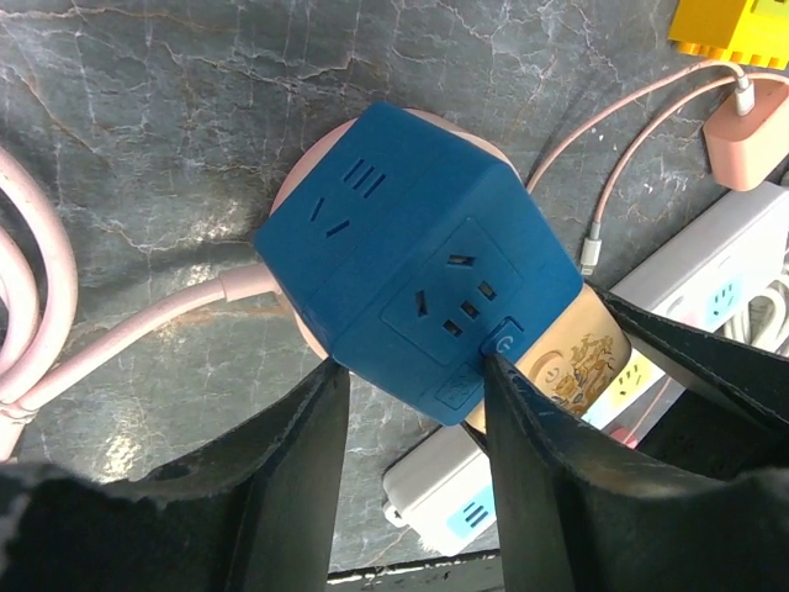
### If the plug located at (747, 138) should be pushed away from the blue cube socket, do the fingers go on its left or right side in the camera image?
left

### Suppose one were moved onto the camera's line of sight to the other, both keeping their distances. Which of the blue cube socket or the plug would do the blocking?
the blue cube socket

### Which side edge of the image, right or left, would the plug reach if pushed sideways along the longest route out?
left

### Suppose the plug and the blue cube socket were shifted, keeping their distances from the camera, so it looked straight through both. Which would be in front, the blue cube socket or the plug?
the blue cube socket

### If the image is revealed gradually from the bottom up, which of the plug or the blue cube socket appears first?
the blue cube socket

